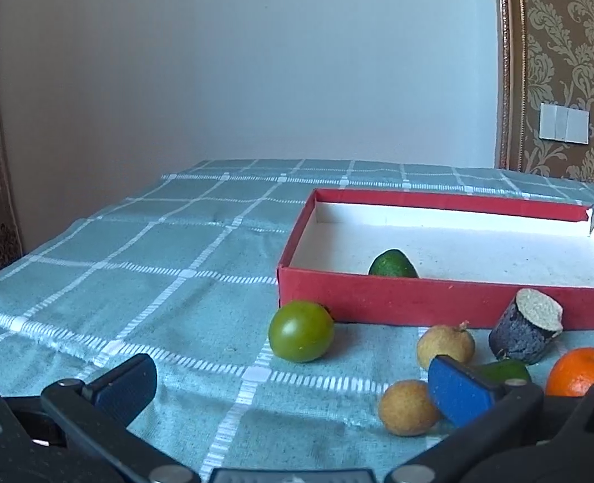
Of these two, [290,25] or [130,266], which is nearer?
[130,266]

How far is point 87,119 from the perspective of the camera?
87.1cm

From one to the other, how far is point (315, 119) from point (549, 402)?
88.5cm

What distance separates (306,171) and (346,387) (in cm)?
51.6

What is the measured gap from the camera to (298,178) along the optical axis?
605 millimetres

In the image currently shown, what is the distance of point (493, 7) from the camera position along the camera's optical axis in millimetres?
776

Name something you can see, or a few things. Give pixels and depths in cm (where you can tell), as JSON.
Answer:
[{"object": "dark green fruit", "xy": [393, 266]}, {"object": "shallow red box", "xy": [471, 302], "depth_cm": 22.5}, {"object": "green tomato", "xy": [301, 332], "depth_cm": 20.5}]

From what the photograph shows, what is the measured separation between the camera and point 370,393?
190 millimetres

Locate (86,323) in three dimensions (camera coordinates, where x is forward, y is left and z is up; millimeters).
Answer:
(247, 141, -54)

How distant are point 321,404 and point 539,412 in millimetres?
119

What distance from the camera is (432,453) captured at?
0.07 meters

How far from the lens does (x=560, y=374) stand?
0.495 feet

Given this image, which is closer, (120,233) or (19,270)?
(19,270)

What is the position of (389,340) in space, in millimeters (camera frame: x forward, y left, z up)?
(232, -54, -57)

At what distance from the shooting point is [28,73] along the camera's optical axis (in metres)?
0.80

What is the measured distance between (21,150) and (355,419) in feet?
3.45

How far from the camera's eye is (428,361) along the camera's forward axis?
0.635 feet

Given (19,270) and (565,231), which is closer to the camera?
(19,270)
